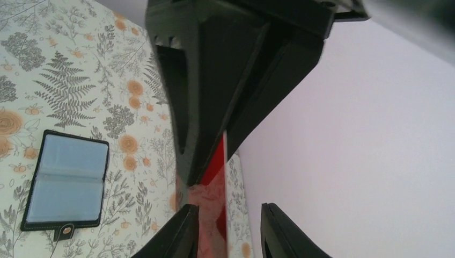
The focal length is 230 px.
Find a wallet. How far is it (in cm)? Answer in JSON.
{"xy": [64, 206], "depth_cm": 36.1}
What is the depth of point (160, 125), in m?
0.572
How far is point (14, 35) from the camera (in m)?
0.398
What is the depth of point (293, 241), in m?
0.061
